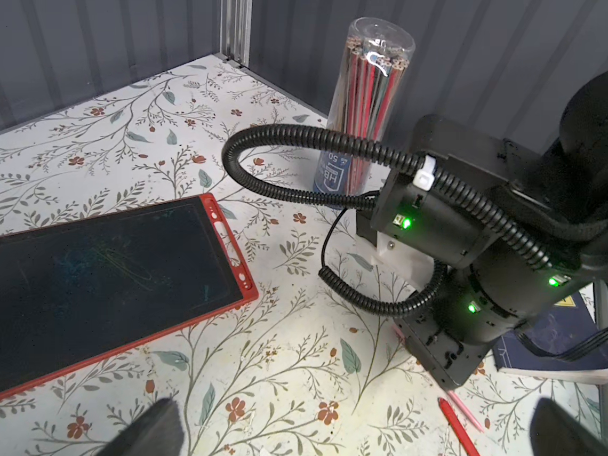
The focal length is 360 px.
(1) Quick one: fingertip distance to the red stylus seen at (x=444, y=405)?
Solution: 27.6 cm
